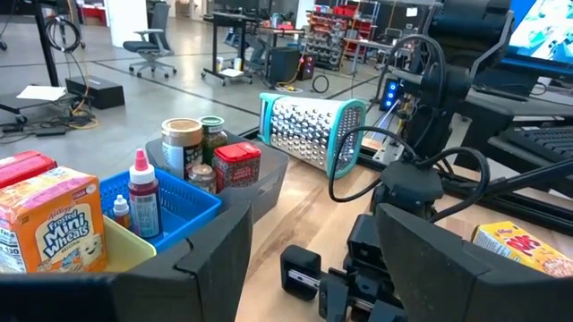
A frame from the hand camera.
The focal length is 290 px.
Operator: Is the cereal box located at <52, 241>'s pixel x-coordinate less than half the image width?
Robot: Yes
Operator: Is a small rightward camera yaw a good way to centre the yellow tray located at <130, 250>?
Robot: No
